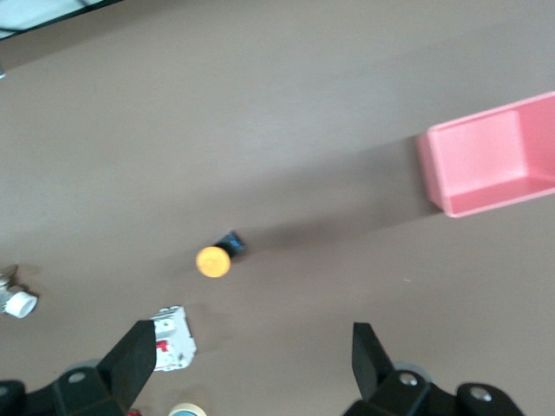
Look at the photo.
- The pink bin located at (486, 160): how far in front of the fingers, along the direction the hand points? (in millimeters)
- 289 millimeters
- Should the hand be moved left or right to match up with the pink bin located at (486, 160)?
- right
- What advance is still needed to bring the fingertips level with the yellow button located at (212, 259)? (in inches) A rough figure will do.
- 9 inches
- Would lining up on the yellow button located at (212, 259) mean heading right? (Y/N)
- N
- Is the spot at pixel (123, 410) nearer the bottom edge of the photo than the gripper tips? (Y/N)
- Y
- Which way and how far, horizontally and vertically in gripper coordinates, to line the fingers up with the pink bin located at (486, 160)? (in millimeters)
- right: 289 millimeters, then up: 91 millimeters
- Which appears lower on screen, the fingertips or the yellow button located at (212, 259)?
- the fingertips
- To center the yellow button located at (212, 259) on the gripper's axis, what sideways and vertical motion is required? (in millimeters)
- left: 67 millimeters, then down: 29 millimeters
